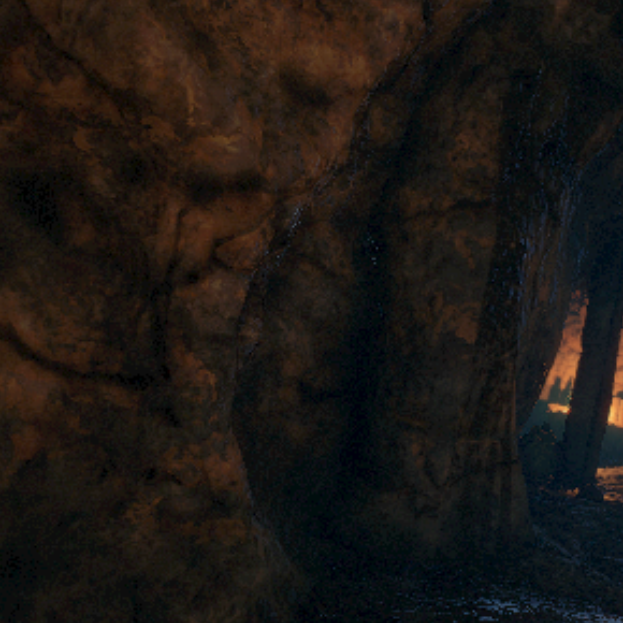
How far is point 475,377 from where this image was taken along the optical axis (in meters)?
5.76

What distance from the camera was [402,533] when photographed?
574 centimetres

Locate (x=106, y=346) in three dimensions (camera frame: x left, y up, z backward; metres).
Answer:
(1.25, -0.22, -4.38)

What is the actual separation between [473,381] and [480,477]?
35.9 inches

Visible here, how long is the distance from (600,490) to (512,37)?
6.16 m

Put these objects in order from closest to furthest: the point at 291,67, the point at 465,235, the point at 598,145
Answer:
the point at 291,67, the point at 465,235, the point at 598,145

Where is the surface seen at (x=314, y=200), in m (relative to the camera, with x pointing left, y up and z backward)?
(-0.05, 0.86, -5.40)

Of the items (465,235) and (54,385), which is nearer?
(54,385)

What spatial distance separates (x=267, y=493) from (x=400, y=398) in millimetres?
1337

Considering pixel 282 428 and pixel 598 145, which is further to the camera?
pixel 598 145

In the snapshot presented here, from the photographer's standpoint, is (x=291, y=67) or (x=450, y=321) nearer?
(x=291, y=67)

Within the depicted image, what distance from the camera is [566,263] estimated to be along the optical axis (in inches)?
321

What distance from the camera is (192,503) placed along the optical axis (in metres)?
4.05

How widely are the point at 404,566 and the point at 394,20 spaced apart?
423cm

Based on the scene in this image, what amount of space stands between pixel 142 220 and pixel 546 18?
3651 mm

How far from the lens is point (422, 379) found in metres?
5.73

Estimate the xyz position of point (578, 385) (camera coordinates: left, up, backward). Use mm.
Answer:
(-3804, -1051, -9414)

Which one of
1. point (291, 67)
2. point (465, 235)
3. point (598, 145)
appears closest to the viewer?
point (291, 67)

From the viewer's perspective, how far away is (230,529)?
4134 mm

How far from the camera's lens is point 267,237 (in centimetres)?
447

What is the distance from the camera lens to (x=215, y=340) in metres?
4.29

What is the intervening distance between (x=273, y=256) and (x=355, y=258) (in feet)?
4.51

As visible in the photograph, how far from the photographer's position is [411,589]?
5080 millimetres
